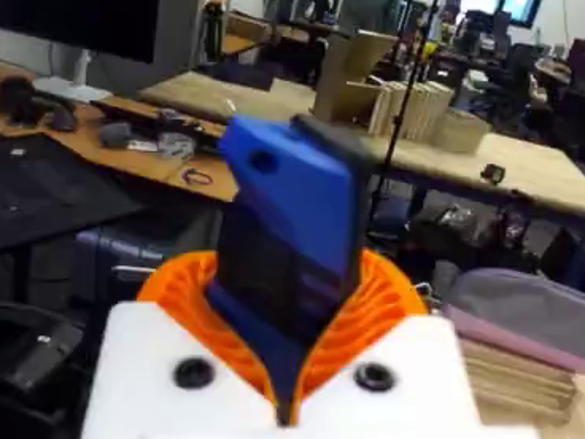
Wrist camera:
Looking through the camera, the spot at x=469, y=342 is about 0.8m away.
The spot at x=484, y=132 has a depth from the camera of 2.3m.
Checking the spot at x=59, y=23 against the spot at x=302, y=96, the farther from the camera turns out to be the spot at x=302, y=96.
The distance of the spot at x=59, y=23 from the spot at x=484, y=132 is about 1.6m.
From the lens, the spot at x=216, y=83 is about 2.4m away.
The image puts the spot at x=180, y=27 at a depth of 2.7m.
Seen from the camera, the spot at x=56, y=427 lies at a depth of 0.3m.
